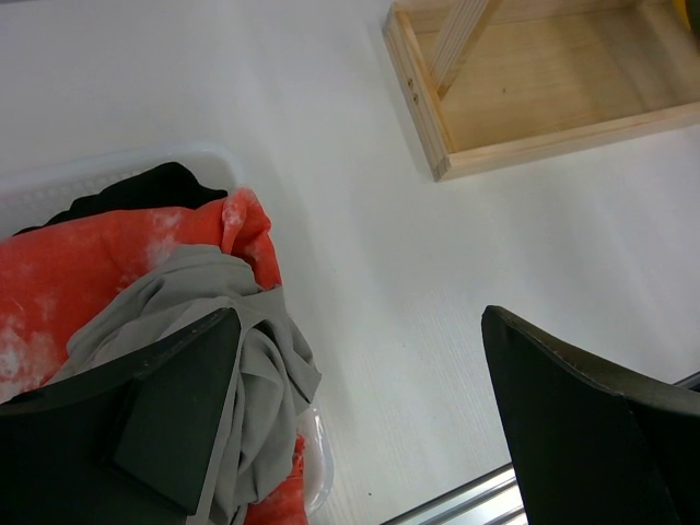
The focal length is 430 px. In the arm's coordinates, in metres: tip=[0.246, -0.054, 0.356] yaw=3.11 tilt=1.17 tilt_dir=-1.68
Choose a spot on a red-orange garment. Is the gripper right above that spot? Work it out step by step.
Red-orange garment: pixel (282, 508)
Where the gripper would land: (314, 361)
Gap right in the picture: about -0.021 m
Gap up in the picture: about -0.110 m
Picture right, in the arm's axes = (cos(yaw), sin(yaw)) = (cos(3.11), sin(3.11)) = (-1.000, 0.032)
Picture up, in the arm's axes = (-sin(yaw), cos(yaw)) = (-0.032, -1.000)
Move = gap right * picture right + gap up * picture up = -0.021 * (-1.000, 0.032) + (-0.110) * (-0.032, -1.000) = (0.025, 0.109) m
New position = tip + move = (0.246, -0.054) + (0.025, 0.109) = (0.271, 0.055) m
Distance to move = sqrt(0.025^2 + 0.109^2) = 0.112 m
Lined up (within 0.02 m)? 0.112 >= 0.02, so no
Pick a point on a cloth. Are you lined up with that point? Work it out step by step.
Cloth: pixel (168, 185)
Where the gripper would land: (314, 361)
Gap right in the picture: about -0.130 m
Gap up in the picture: about 0.143 m
Picture right, in the arm's axes = (cos(yaw), sin(yaw)) = (cos(3.11), sin(3.11)) = (-1.000, 0.032)
Picture up, in the arm's axes = (-sin(yaw), cos(yaw)) = (-0.032, -1.000)
Move = gap right * picture right + gap up * picture up = -0.130 * (-1.000, 0.032) + 0.143 * (-0.032, -1.000) = (0.125, -0.147) m
New position = tip + move = (0.246, -0.054) + (0.125, -0.147) = (0.371, -0.201) m
Distance to move = sqrt(0.125^2 + (-0.147)^2) = 0.193 m
Lined up (within 0.02 m)? 0.193 >= 0.02, so no
